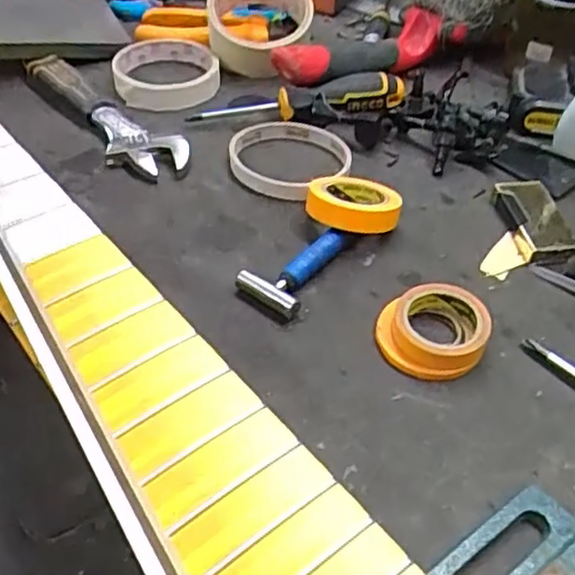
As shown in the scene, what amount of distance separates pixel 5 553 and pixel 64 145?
0.316 meters

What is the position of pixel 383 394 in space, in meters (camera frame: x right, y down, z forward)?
(0.050, 0.055, 0.353)

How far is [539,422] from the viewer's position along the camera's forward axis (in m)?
0.346

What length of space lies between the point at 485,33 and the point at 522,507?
1.405 ft

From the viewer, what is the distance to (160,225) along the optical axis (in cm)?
44.9

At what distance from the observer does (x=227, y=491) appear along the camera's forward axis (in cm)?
24.3

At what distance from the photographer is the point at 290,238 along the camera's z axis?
1.440 feet

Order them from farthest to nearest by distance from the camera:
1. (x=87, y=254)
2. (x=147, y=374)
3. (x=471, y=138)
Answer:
(x=471, y=138), (x=87, y=254), (x=147, y=374)

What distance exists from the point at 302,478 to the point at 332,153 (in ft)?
1.034

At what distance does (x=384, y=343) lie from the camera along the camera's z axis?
37.4 cm

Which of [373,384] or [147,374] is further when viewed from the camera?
[373,384]

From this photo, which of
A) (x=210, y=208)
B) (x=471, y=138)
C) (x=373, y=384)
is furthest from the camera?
(x=471, y=138)

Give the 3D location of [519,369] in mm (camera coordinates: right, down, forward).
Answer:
(127, 45, 373)

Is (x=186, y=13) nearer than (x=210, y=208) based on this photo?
No

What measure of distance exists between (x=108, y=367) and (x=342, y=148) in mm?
288

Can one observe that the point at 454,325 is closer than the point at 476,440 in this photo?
No

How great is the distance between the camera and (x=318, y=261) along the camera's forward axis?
41.5 centimetres

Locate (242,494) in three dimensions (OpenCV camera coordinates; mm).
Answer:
(-16, 73, 242)

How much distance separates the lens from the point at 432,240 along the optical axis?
44.2 cm

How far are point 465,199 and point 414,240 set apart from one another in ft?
0.214

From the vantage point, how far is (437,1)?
0.567 meters

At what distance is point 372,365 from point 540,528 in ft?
0.371

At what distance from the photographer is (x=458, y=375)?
14.37 inches
